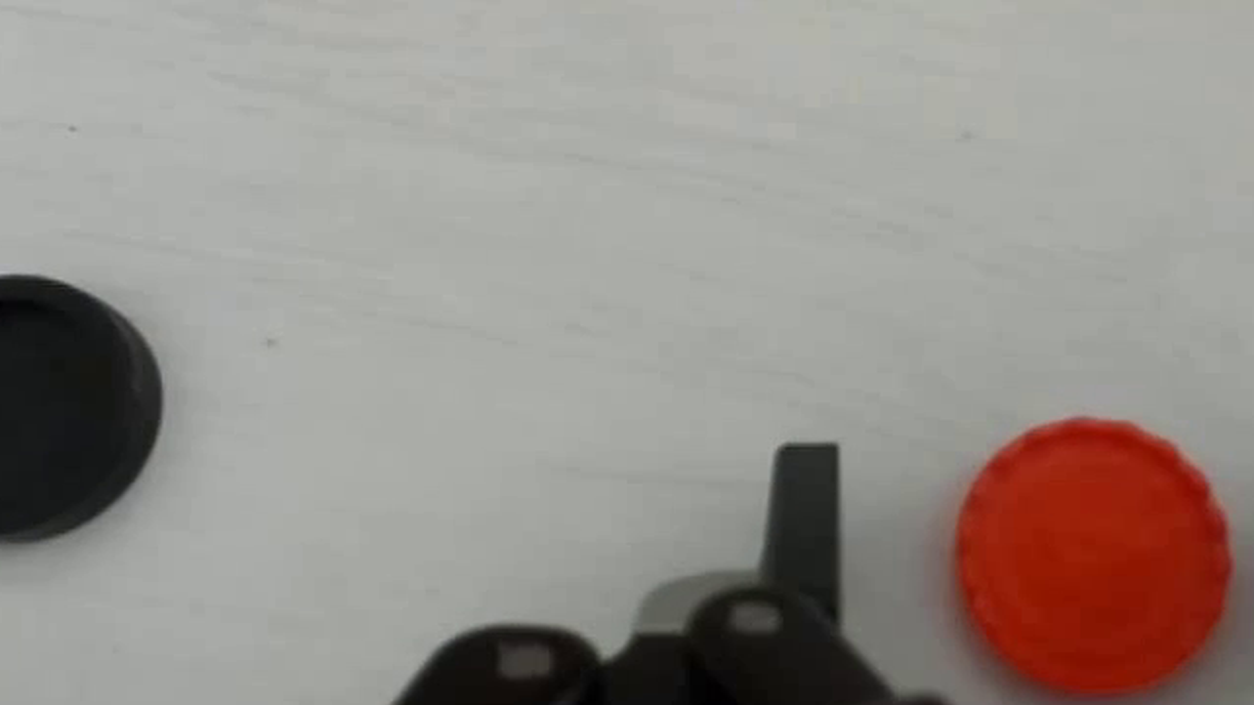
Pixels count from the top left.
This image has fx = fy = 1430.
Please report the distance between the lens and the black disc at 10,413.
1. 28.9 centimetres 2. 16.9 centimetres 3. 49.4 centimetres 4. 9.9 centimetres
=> 2
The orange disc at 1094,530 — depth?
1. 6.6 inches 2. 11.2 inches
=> 1
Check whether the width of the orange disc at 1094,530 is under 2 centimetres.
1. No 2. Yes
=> 1
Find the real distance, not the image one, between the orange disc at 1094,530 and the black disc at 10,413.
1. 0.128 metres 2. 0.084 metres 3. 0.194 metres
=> 1
